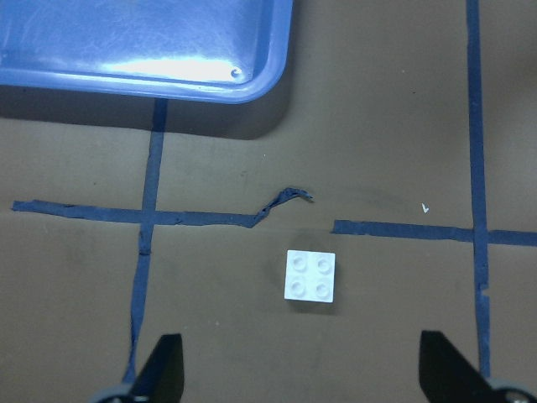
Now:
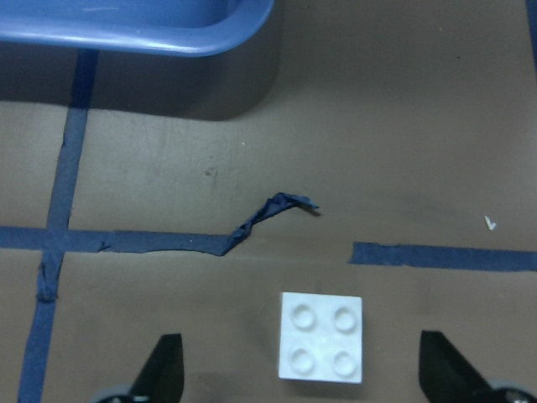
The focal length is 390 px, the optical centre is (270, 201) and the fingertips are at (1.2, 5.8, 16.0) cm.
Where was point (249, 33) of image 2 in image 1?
[269, 88]
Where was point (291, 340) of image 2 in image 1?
[292, 277]
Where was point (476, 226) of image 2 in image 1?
[415, 210]
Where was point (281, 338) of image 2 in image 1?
[286, 276]
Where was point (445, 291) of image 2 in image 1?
[391, 251]
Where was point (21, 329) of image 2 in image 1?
[129, 271]
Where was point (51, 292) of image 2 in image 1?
[147, 249]
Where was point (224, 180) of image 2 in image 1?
[252, 179]
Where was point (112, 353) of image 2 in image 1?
[186, 286]
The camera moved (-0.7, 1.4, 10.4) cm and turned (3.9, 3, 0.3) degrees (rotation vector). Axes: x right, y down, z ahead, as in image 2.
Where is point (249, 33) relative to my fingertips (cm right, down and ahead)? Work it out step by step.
Match in image 1: (269, 88)
Lens distortion: small
With the camera's turn undone = (269, 88) rotated by (-3.9, -3, -0.3) degrees = (248, 116)
Parallax in y = 116 - 33 = 83 px
Pixels from centre = 116 - 201 = -85 px
Depth = (focal length * move down - pixels from centre * move ahead) / parallax = (390 * 1.4 - (-85) * 10.4) / 83 = (546 - (-884)) / 83 = 1430 / 83 = 17.2 cm
Right of the camera = (x - centre x) * depth / focal length = (249 - 270) * 17.2 / 390 = -0.9 cm
Down from the camera = (y - centre y) * depth / focal length = (33 - 201) * 17.2 / 390 = -7.4 cm
From the fingertips = (right, down, depth) - fingertips = (-0.9, -7.4, 17.2) - (1.2, 5.8, 16.0) = (-2.1, -13.2, 1.2) cm
Between the fingers? no
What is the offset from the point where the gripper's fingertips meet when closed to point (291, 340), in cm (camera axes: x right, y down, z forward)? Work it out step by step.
Match in image 1: (292, 277)
Lens distortion: small
With the camera's turn undone = (292, 277) rotated by (-3.9, -3, -0.3) degrees = (272, 305)
Parallax in y = 305 - 340 = -35 px
Pixels from centre = 305 - 201 = 104 px
Depth = (focal length * move down - pixels from centre * move ahead) / parallax = (390 * 1.4 - 104 * 10.4) / (-35) = (546 - 1081.6) / (-35) = -535.6 / (-35) = 15.3 cm
Right of the camera = (x - centre x) * depth / focal length = (291 - 270) * 15.3 / 390 = 0.8 cm
Down from the camera = (y - centre y) * depth / focal length = (340 - 201) * 15.3 / 390 = 5.5 cm
From the fingertips = (right, down, depth) - fingertips = (0.8, 5.5, 15.3) - (1.2, 5.8, 16.0) = (-0.4, -0.3, -0.7) cm
Between the fingers? yes
